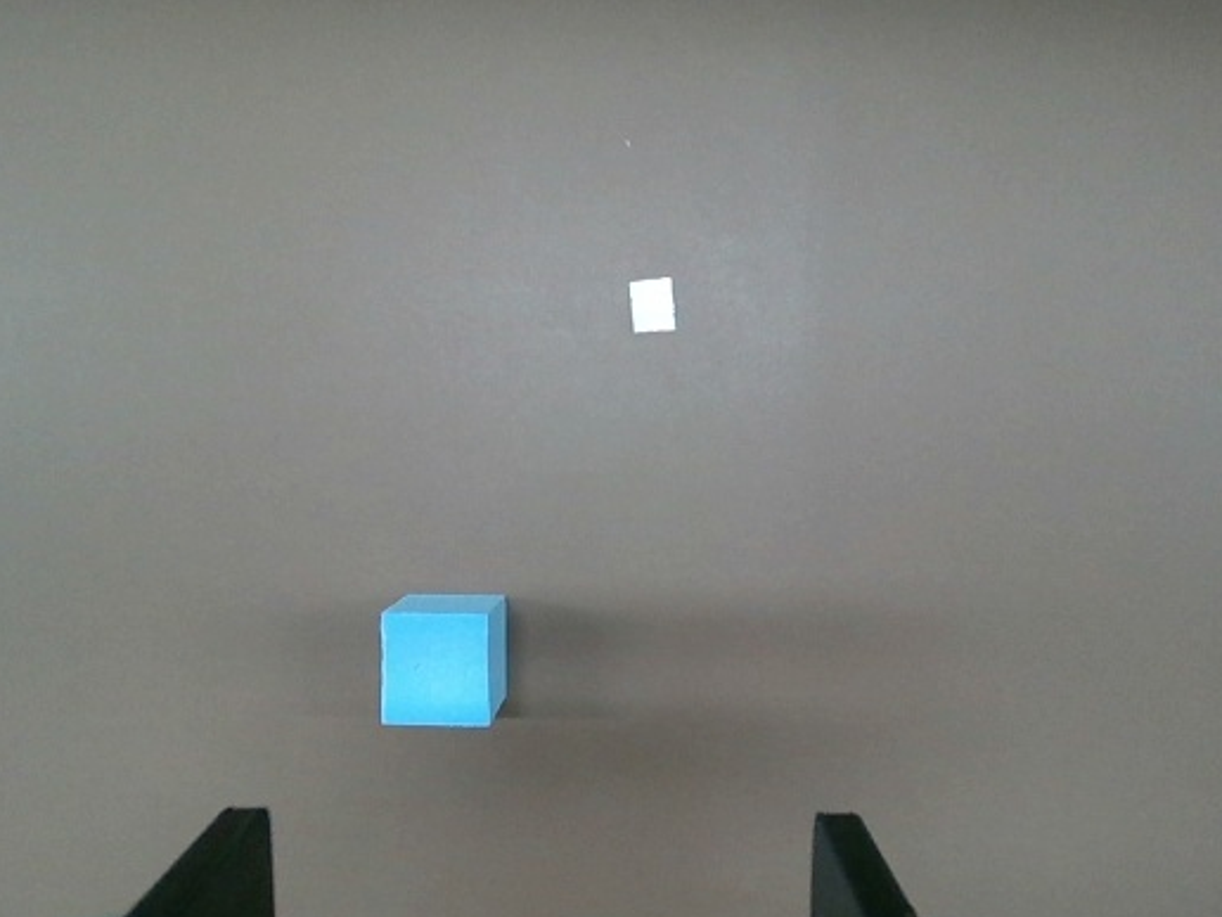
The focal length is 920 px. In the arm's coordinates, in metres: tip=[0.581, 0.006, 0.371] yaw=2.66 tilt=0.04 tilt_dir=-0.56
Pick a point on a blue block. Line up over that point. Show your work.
Blue block: pixel (439, 664)
Spot straight below the gripper: (616, 535)
Offset right in the picture ≈ -0.093 m
Offset up in the picture ≈ -0.059 m
Picture right, in the arm's axes = (cos(yaw), sin(yaw)) = (cos(2.66), sin(2.66)) = (-0.886, 0.463)
Picture up, in the arm's axes = (-sin(yaw), cos(yaw)) = (-0.463, -0.886)
Move = offset right · picture right + offset up · picture up = -0.093 · (-0.886, 0.463) + (-0.059) · (-0.463, -0.886) = (0.110, 0.009) m
Target = tip + move = (0.581, 0.006) + (0.110, 0.009) = (0.691, 0.015) m
Length of the move = √(0.110² + 0.009²) = 0.110 m
Already lined up (within 0.02 m)? 0.110 ≥ 0.02, so no
